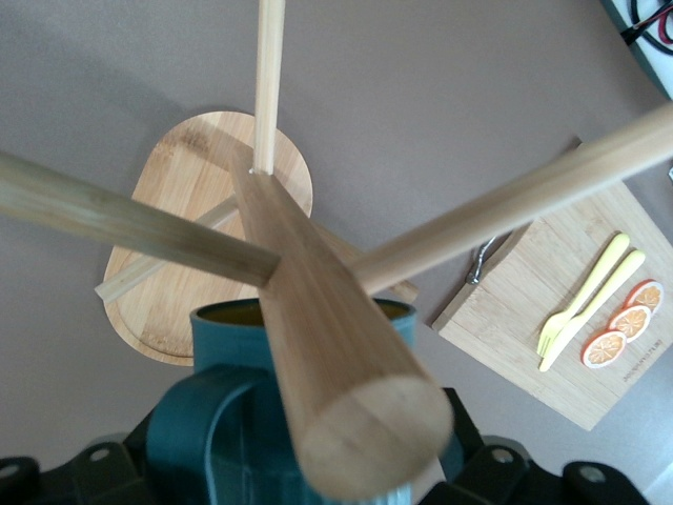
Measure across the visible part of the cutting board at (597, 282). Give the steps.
Actual span ≈ 23.8 cm
Opposite edges: (507, 379), (653, 223)
Apparent span = sqrt((653 - 507)^2 + (379 - 223)^2) = 214 px
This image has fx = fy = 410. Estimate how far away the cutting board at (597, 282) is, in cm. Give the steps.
Depth = focal length * actual span / apparent span = 410 * 23.8 / 214 = 45.6 cm
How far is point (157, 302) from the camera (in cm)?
33.0
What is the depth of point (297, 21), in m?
0.294
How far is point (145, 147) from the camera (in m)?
0.295
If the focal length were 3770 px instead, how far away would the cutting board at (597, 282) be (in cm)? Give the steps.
Depth = focal length * actual span / apparent span = 3770 * 23.8 / 214 = 419.3 cm
